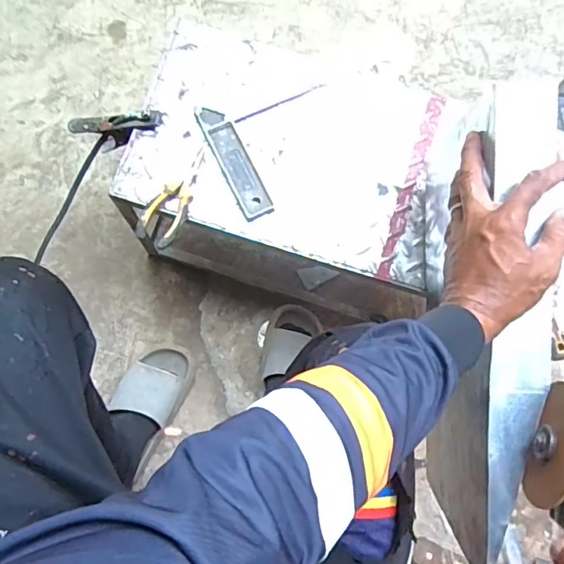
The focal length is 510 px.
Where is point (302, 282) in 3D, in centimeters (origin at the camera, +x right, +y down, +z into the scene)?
(4.1, 0.1, 99.5)

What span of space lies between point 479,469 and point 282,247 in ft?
1.20

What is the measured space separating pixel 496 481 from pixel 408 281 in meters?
0.31

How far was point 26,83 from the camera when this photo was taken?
104.3 centimetres

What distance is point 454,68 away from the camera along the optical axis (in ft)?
3.72

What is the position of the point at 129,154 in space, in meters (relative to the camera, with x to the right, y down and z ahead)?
(-0.216, -0.179, 0.712)

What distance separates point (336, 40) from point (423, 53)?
0.19 metres

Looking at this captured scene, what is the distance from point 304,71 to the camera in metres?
0.77

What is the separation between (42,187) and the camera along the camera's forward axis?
1.00 m

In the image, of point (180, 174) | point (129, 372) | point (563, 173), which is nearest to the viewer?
point (563, 173)

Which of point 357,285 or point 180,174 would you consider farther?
point 357,285

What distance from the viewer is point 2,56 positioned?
105.2 cm

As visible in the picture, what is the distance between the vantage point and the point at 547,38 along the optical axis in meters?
1.16

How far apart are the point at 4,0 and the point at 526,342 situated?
120.9 cm

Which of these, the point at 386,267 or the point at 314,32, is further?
the point at 314,32

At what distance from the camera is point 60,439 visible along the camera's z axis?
1.430ft

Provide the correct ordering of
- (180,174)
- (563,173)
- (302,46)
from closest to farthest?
(563,173) → (180,174) → (302,46)

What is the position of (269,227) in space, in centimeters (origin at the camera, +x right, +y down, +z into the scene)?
(-1.8, -7.5, 70.3)

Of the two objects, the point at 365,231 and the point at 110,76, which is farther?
the point at 110,76

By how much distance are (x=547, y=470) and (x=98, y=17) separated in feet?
3.85

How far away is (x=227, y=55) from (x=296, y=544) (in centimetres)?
69.4

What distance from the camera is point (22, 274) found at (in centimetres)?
48.5

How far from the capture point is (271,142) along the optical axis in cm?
73.1
